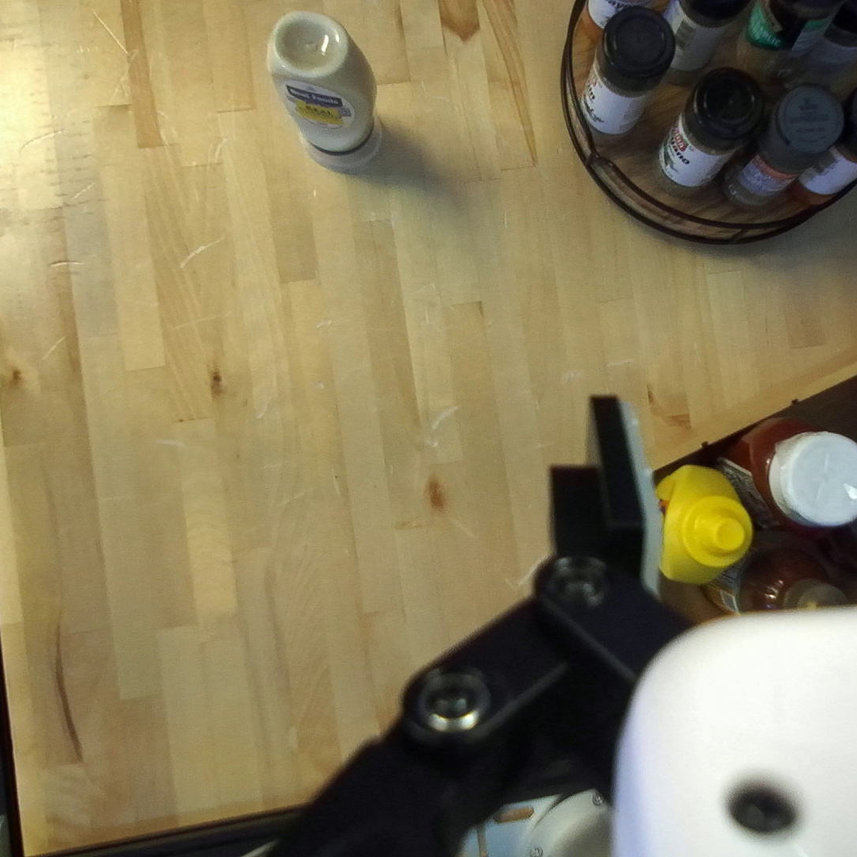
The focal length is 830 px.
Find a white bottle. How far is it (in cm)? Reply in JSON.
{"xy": [319, 67], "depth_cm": 47.4}
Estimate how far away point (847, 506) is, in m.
0.454
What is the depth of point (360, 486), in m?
0.591
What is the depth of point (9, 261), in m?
0.580
